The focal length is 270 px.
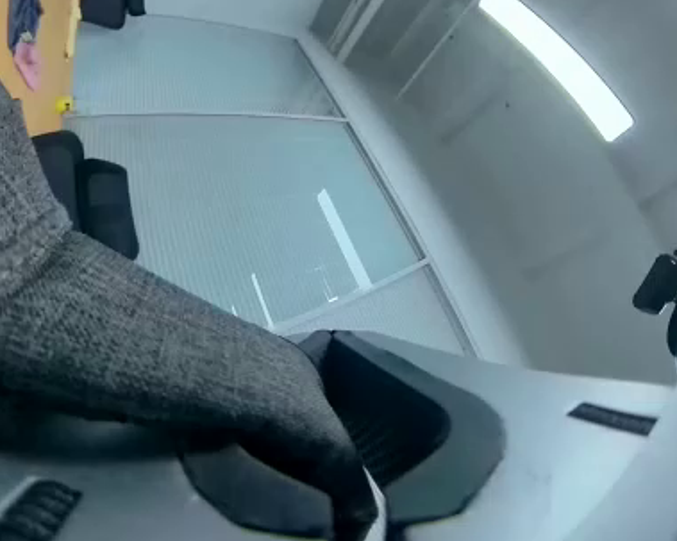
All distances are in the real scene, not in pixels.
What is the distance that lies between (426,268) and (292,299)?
33.45 inches

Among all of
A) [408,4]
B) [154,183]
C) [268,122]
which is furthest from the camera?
[408,4]

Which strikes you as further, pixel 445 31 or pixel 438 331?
pixel 445 31

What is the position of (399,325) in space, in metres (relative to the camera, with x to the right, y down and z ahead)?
(0.292, 0.274, 1.333)

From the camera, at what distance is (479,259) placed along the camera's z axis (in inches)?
75.56

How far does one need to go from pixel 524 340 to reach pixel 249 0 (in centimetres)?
346.6

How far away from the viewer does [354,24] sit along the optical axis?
5.583 feet

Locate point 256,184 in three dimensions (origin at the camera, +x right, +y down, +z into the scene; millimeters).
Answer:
(-387, -390, 1177)

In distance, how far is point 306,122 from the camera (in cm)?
148.5

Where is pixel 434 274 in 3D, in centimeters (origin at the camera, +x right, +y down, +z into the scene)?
(56.6, 3.4, 157.3)

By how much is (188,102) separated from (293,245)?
93.2cm

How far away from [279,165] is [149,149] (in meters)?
0.63

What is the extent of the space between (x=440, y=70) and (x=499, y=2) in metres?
1.12

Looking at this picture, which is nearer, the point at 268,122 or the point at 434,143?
the point at 268,122

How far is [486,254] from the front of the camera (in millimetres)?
2011

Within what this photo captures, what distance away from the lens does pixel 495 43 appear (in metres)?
1.59

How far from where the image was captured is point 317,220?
1300 mm

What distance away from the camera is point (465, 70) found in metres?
1.88

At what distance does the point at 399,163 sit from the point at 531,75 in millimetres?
1406

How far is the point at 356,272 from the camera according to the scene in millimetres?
1318

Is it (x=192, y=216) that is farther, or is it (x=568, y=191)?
(x=568, y=191)

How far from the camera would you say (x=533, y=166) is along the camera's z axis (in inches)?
73.17

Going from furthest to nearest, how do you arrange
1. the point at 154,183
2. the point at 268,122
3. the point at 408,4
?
1. the point at 408,4
2. the point at 268,122
3. the point at 154,183
